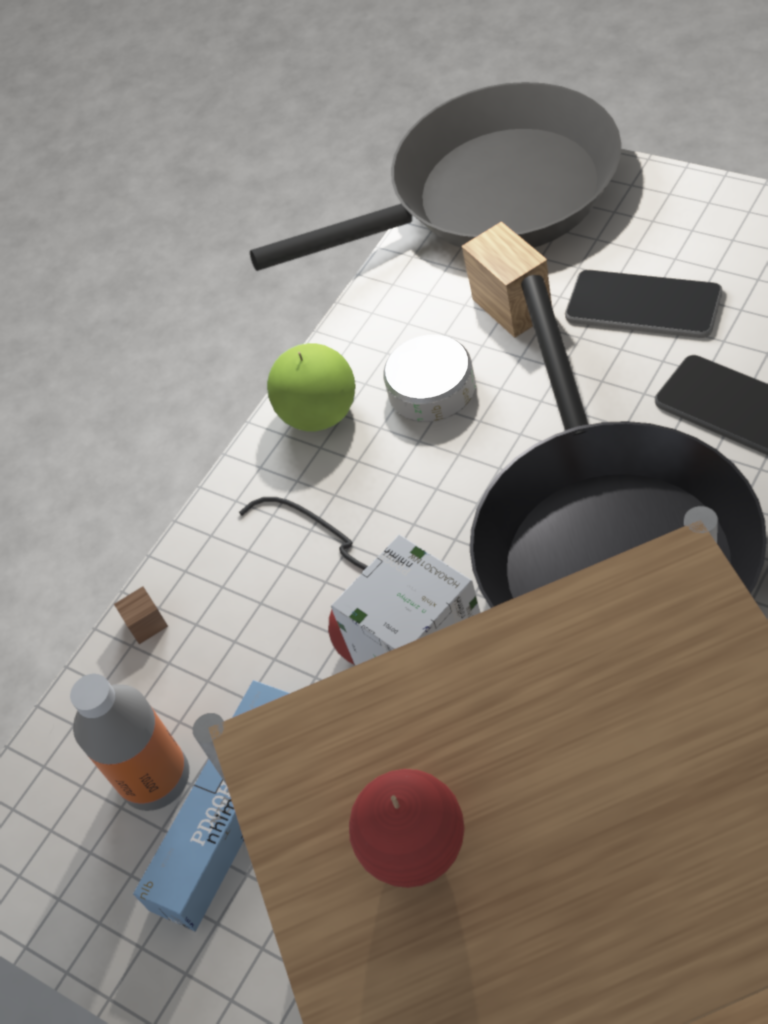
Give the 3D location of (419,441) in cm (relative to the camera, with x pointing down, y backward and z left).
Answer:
(-6.6, -126.0, -3.3)

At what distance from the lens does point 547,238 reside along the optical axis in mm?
1366

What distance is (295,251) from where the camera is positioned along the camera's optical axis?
1354 mm

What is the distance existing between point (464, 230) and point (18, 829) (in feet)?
2.422

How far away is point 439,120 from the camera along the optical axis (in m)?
1.472

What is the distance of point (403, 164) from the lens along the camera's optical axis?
144.1cm

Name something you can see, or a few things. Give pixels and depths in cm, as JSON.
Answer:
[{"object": "pan", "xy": [487, 170], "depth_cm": 145.6}, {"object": "bottle", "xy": [128, 743], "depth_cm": 100.8}]

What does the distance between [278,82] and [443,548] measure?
204.9 cm

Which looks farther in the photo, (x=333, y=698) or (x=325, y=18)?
(x=325, y=18)

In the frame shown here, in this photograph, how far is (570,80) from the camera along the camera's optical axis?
2780 mm

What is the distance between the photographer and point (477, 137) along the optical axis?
149.1 centimetres

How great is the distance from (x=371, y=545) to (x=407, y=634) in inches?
11.41

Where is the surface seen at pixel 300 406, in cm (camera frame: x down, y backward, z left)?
(-9.7, -123.8, 7.7)

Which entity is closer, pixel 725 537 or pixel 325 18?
pixel 725 537

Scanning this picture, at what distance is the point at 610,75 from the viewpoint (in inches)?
108.86

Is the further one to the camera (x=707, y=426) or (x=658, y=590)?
(x=707, y=426)

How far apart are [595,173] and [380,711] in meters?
0.828

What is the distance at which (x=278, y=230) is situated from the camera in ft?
8.793
